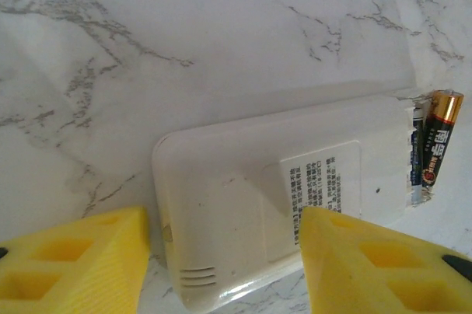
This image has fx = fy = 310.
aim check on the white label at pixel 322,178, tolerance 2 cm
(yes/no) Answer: no
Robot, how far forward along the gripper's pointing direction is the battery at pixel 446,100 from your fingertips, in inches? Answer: 1.8 in
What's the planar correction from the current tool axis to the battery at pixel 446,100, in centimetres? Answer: 9.0 cm right, 2.1 cm up
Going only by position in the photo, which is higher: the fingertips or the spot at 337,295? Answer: the fingertips
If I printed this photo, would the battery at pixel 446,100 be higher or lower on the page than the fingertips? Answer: higher
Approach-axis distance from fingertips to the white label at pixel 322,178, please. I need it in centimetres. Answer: 0.9 cm
